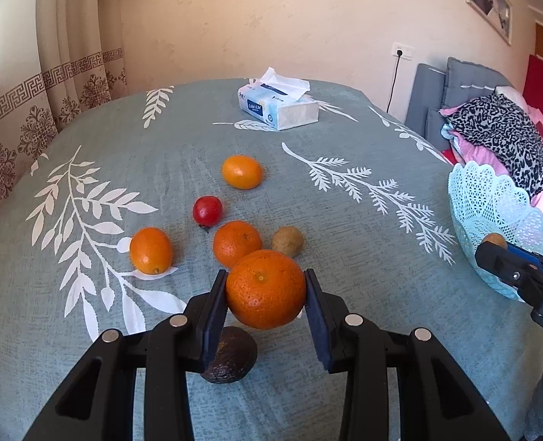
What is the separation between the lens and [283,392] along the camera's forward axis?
122 millimetres

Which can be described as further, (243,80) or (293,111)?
(243,80)

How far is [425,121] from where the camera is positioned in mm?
1206

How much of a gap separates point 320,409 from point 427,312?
0.124m

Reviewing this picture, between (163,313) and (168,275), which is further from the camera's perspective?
(168,275)

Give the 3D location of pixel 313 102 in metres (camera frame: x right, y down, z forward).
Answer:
(0.071, -0.197, 0.356)

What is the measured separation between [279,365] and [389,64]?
1.574 meters

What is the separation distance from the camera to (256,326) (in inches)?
3.81

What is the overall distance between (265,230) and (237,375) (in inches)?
5.34

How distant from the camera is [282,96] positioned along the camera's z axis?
0.342 metres

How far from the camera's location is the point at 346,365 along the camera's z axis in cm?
6.4

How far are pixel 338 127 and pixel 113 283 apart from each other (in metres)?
0.400

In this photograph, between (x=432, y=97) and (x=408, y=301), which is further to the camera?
(x=432, y=97)

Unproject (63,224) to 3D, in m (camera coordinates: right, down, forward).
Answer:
(-0.247, 0.006, 0.199)

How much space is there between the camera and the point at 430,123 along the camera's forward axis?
3.813 feet

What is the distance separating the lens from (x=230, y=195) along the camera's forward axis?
25.1 centimetres

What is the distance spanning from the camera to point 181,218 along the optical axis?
0.224 metres

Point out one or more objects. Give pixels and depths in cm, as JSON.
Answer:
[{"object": "largest orange", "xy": [266, 288], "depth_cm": 9.6}, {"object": "teal leaf-print tablecloth", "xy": [345, 231], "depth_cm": 22.5}, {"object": "dark avocado", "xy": [230, 357], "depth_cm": 11.5}, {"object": "tissue pack", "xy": [277, 107], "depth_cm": 32.5}, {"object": "red tomato", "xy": [207, 211], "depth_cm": 20.5}, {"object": "kiwi", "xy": [288, 241], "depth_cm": 18.8}]
